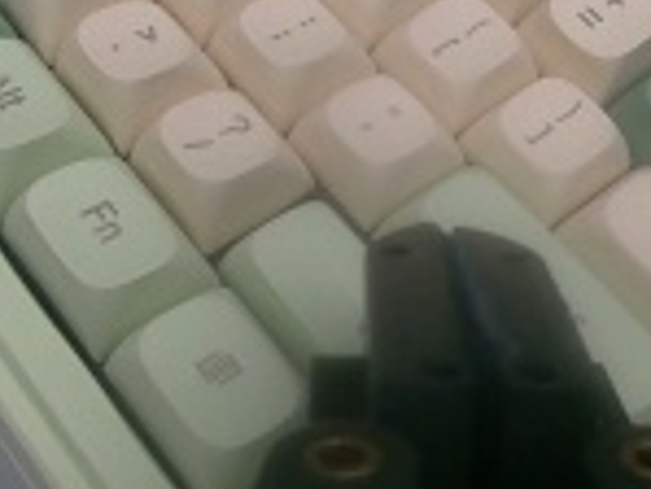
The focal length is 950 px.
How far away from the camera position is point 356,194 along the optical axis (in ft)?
0.40

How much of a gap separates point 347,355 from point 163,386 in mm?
24

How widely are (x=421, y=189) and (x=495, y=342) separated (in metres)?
0.04

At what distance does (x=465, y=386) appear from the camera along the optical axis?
7.8 cm

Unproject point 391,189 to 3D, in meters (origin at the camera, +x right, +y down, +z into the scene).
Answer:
(0.008, -0.007, 0.121)

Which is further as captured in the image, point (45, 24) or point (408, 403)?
point (45, 24)

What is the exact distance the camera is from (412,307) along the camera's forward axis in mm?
87

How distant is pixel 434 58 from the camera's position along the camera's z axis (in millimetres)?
132

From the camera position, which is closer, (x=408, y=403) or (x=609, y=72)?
(x=408, y=403)

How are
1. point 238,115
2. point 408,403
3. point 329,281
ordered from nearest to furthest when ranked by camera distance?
point 408,403 < point 329,281 < point 238,115

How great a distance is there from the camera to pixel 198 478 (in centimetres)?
10.3

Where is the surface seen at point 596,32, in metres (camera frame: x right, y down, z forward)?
(0.038, -0.030, 0.134)

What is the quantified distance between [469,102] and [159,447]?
6.2 cm

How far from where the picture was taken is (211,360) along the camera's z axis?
10.6 centimetres

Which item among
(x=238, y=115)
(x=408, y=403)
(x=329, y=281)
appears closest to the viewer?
(x=408, y=403)

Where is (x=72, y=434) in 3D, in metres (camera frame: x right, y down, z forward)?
(-0.028, 0.021, 0.107)

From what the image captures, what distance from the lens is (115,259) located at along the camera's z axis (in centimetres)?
11.1

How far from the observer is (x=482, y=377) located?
3.14 inches

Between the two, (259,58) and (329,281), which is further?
(259,58)

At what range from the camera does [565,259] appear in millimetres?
117

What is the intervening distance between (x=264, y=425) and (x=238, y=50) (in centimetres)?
5.5
